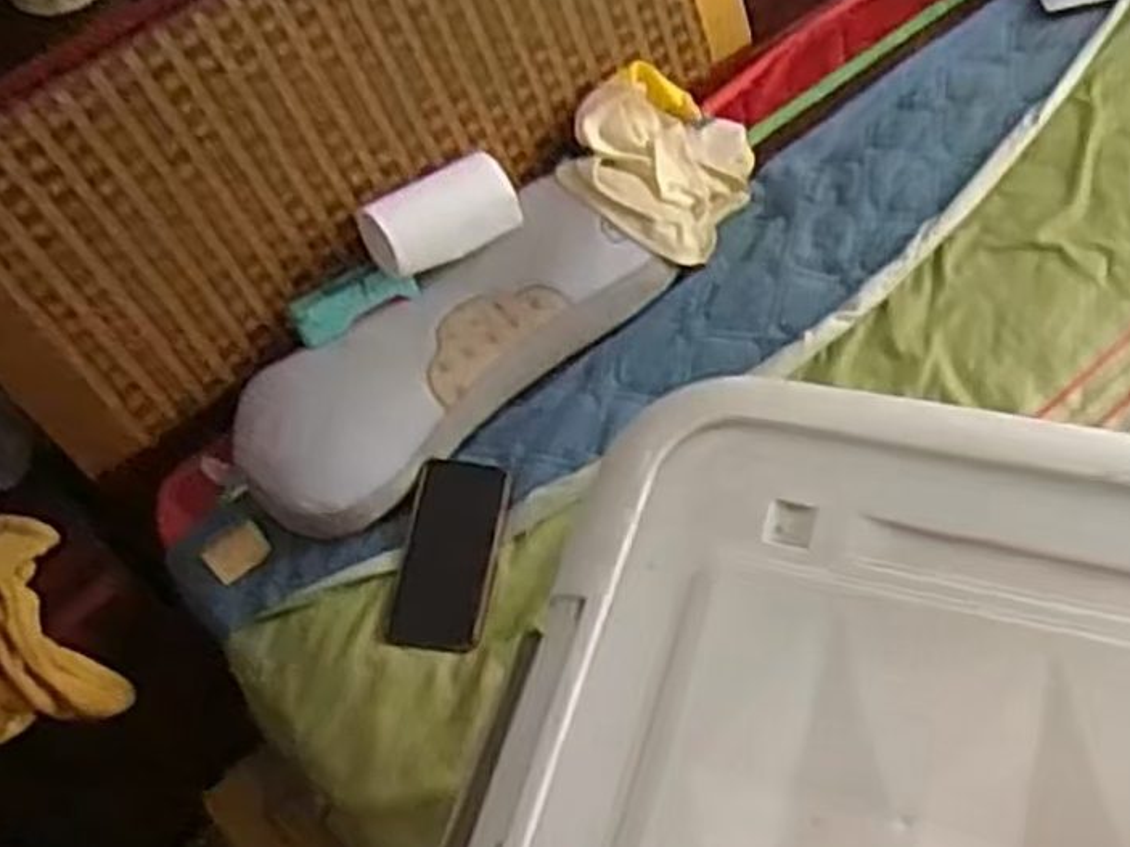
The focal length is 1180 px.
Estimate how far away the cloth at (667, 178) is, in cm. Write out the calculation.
Edge pixels: (580, 102), (743, 206)
Physical size ≈ 18.5 cm
Size in the image = √((743 - 580)² + (206 - 102)²) = 193 px
Distance = focal length · physical size / size in the image = 1180 · 18.5 / 193 = 113.1 cm
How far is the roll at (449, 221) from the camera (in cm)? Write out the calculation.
Edge pixels: (368, 253), (511, 182)
Physical size ≈ 14.5 cm
Size in the image = √((511 - 368)² + (253 - 182)²) = 160 px
Distance = focal length · physical size / size in the image = 1180 · 14.5 / 160 = 106.9 cm
